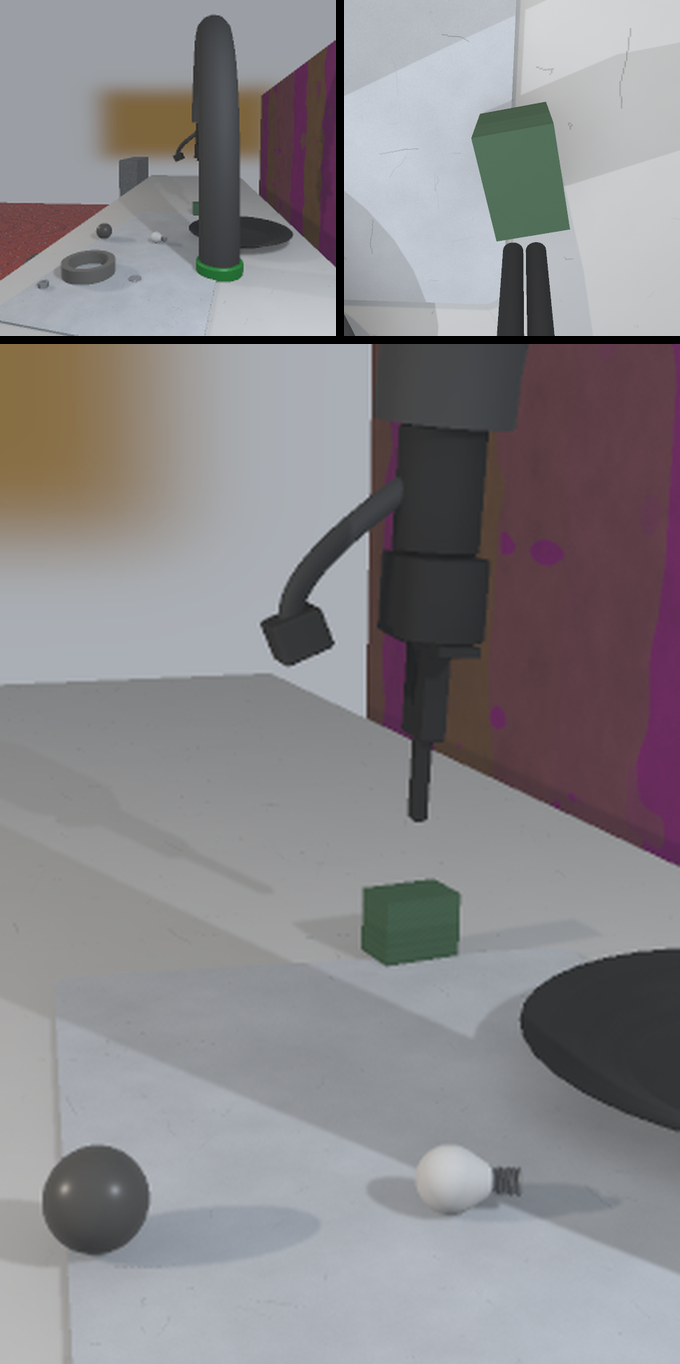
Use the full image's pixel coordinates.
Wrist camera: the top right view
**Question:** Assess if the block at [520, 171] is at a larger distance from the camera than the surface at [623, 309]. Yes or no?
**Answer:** No.

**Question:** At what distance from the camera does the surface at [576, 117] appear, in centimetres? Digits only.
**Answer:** 18.7

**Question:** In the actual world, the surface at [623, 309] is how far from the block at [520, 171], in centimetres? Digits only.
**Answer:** 13.6

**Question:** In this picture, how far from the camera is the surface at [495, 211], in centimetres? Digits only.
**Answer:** 15.9

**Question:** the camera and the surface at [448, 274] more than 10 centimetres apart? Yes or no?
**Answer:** Yes.

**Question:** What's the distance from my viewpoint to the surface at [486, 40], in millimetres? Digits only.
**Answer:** 170

